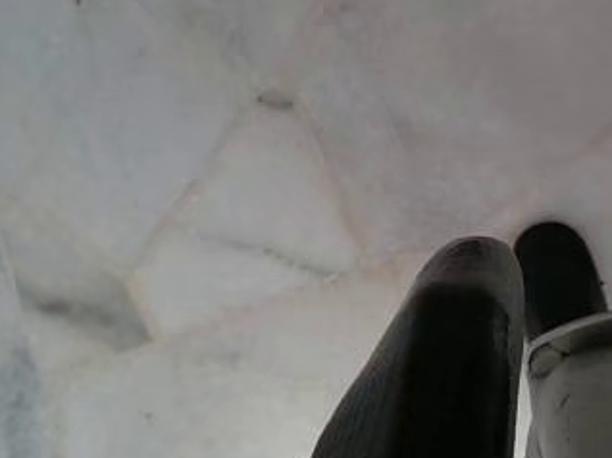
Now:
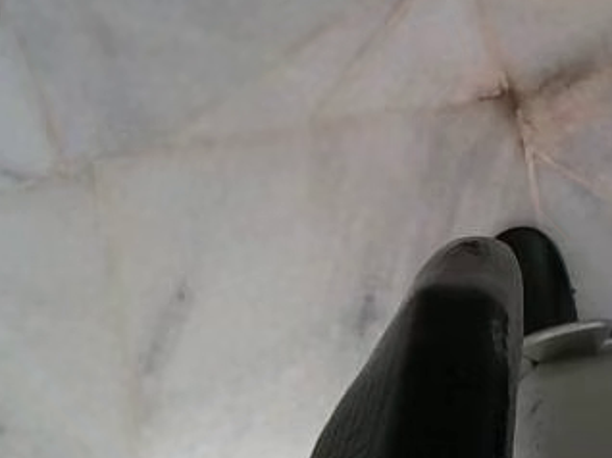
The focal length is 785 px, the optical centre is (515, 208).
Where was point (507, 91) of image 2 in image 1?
out of view
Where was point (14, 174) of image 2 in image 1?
[315, 268]
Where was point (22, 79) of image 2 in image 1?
[319, 172]
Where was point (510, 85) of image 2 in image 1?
out of view
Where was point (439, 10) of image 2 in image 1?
out of view
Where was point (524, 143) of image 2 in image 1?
out of view
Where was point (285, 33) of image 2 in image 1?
[590, 123]
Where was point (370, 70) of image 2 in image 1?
out of view
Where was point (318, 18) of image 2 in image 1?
out of view
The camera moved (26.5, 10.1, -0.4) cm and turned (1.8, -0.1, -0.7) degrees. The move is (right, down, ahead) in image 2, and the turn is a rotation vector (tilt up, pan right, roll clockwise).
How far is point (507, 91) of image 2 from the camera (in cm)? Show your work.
Match in image 1: out of view, so can't triangulate
Depth ≈ 67.2 cm
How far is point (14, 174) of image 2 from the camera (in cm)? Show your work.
Match in image 1: (315, 268)
Lens distortion: small
Without the rotation = (315, 268) rotated by (-1.8, 0.1, 0.7) degrees = (315, 290)
Parallax in x = 315 − 14 = 301 px
Pixels from centre = 315 − 515 = -200 px
Depth = (focal length × move right − pixels from centre × move ahead) ÷ parallax = (785 × 26.5 − (-200) × (-0.4)) ÷ 301 = (20802.5 − 80) ÷ 301 = 20722.5 ÷ 301 = 68.8 cm
